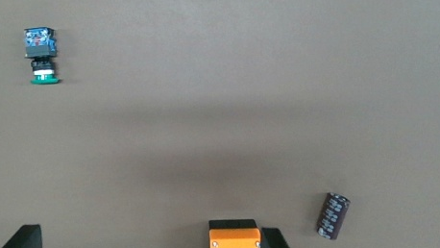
(1) Teleop check — nudging the hand 15 centimeters forward, would it still be short of the green-capped button near (x=43, y=53)?
Solution: Yes.
(2) Which way to the green-capped button near (x=43, y=53) from the tool tip, left or right?
Solution: Left.
(3) Would the jaws have to travel up or down in the wrist-cam image to be aimed directly at the green-capped button near (x=43, y=53)?
Solution: Up.
